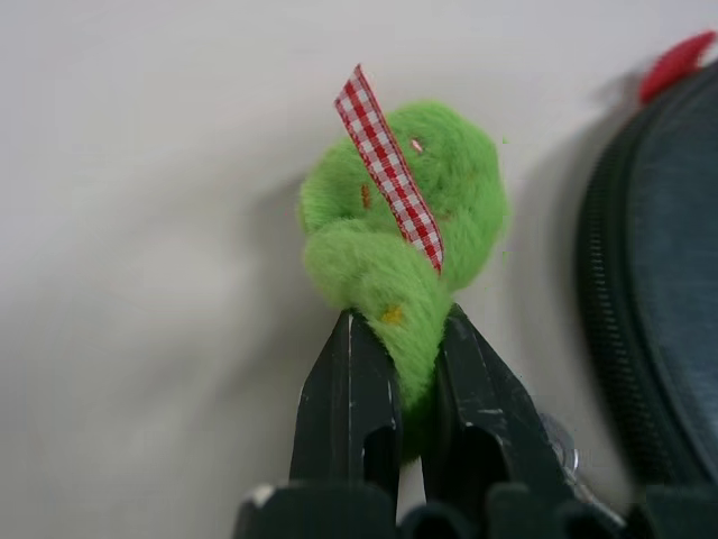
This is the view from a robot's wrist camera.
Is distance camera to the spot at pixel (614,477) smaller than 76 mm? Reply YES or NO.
NO
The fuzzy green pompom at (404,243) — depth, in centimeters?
8.8 cm
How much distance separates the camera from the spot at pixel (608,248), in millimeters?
116 mm
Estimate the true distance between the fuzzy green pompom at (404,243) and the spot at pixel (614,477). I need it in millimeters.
72 mm
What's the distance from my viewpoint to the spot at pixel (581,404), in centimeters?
10.5 cm
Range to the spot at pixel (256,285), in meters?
0.115 m
